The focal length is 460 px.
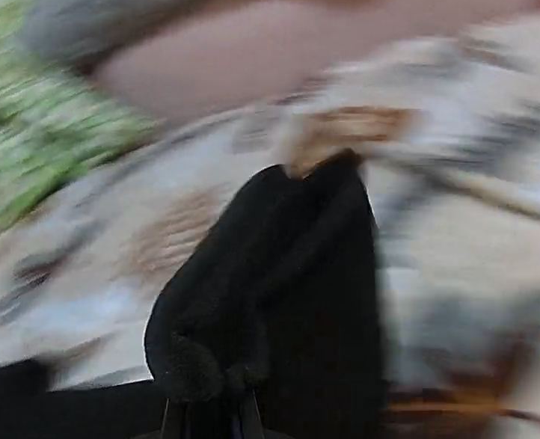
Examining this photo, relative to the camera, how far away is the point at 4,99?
610mm

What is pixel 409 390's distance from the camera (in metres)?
0.19

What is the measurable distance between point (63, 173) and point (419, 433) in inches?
22.72

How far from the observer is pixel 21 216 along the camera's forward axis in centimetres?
58.1

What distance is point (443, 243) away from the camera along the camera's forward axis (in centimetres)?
25.5

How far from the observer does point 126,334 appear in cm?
30.0

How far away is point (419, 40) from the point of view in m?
0.54

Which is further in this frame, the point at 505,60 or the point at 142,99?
the point at 142,99

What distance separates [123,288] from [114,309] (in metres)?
0.02

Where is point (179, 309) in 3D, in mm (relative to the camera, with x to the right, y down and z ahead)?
(-24, 24, 121)

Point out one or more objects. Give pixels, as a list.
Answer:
- pants (271, 272)

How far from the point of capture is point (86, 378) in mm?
277

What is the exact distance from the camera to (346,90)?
496 millimetres

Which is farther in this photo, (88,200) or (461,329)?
(88,200)

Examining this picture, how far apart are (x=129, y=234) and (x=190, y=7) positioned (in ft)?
1.22

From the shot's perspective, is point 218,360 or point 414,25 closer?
point 218,360

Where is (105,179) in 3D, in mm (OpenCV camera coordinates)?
(-216, -57, 586)

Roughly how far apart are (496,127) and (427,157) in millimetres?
64
